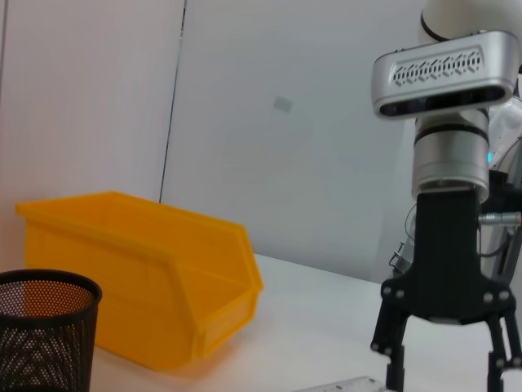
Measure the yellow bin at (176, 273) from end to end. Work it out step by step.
True size ~ 23.9 cm
Opposite edges: (25, 252), (254, 312)
Apparent size = sqrt((254 - 25)**2 + (312 - 252)**2) = 237 px
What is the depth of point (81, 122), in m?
0.64
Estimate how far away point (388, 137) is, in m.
0.83
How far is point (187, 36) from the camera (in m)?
0.87
